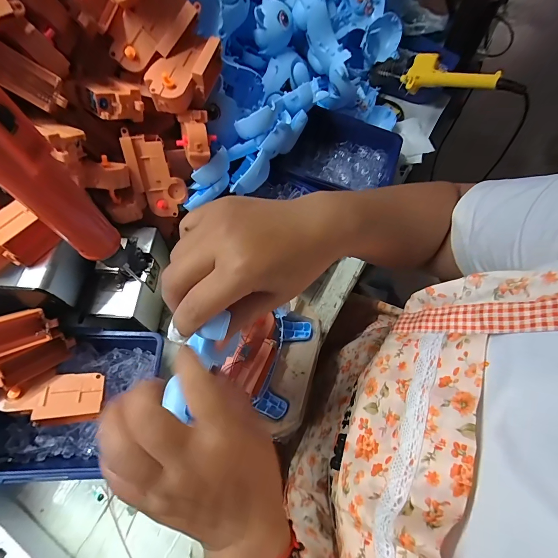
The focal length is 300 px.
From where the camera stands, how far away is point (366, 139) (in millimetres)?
492

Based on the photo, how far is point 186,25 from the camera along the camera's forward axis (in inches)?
12.91

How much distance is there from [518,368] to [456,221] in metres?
0.150

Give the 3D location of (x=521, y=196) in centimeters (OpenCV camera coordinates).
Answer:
(19.7, -6.6, 24.6)

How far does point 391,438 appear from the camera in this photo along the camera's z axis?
219 mm

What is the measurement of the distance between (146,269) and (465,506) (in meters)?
0.365

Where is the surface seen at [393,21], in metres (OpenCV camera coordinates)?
(0.187, -0.421, 0.510)

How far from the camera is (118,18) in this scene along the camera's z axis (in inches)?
12.52

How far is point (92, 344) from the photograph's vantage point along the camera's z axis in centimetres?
34.7

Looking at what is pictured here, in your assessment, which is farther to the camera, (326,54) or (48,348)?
(326,54)

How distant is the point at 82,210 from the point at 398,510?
0.292 metres

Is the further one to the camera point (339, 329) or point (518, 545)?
point (339, 329)

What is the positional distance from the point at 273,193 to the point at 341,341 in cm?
26.8

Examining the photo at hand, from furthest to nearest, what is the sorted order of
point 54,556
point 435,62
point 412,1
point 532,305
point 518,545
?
1. point 412,1
2. point 435,62
3. point 54,556
4. point 532,305
5. point 518,545

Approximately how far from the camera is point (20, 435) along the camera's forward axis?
1.007ft

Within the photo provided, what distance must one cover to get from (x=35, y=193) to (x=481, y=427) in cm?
31.3

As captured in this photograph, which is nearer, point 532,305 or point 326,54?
point 532,305

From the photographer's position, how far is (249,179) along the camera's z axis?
37.4 centimetres

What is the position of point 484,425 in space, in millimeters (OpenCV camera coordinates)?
(128, 92, 184)

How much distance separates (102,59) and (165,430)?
1.256 ft

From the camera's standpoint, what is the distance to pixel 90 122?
0.355 metres

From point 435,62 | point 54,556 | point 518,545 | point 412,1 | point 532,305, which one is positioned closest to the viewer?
point 518,545

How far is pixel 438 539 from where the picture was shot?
0.148m
